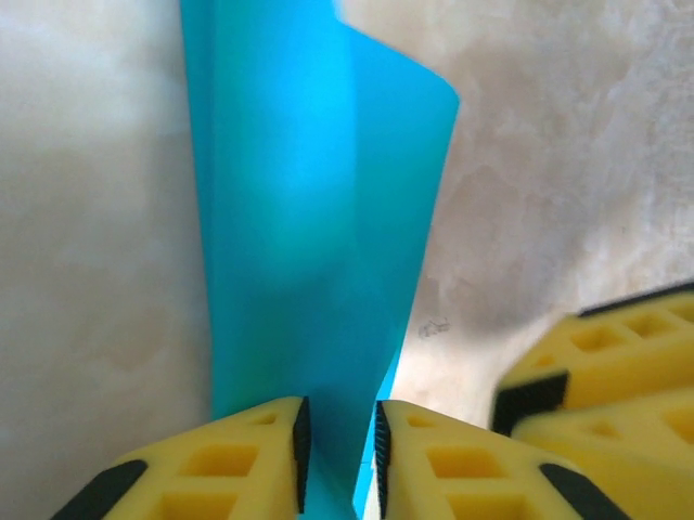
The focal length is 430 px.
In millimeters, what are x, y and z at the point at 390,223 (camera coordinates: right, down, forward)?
(13, -10, 110)

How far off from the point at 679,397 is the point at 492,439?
36mm

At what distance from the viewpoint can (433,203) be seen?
122 mm

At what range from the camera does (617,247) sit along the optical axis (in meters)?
0.215

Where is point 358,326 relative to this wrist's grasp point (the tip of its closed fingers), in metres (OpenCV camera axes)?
(0.004, -0.019, 0.012)

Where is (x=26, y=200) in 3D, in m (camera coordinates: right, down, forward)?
(-0.049, -0.010, 0.065)

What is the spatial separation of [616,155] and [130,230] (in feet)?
0.708

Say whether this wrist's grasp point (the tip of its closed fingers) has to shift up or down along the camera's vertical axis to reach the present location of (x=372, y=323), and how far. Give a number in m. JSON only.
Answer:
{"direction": "up", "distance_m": 0.019}

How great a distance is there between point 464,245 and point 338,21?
75 mm

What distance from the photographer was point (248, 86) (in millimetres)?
81

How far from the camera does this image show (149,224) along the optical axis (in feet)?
0.253

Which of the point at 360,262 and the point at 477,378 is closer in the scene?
the point at 360,262

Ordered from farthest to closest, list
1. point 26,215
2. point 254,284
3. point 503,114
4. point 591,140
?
point 591,140, point 503,114, point 254,284, point 26,215

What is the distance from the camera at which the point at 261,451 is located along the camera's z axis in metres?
0.067

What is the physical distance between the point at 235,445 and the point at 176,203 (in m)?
0.044

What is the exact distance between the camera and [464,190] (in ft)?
0.434

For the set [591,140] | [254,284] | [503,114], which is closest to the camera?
[254,284]

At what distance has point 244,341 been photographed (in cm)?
8.7

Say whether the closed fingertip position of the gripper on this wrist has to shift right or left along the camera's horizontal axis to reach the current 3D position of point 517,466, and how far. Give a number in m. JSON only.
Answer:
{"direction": "right", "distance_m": 0.026}

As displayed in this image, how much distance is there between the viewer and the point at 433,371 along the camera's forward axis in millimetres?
133

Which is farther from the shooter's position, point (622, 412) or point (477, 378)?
point (477, 378)

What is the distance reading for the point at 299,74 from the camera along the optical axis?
0.087 meters

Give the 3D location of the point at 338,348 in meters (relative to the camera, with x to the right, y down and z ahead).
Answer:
(0.000, 0.020, 0.102)

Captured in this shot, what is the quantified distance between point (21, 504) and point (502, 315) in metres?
0.141

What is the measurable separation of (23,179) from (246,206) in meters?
0.036

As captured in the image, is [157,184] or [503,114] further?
[503,114]

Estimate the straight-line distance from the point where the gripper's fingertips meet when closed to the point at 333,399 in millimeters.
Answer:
9
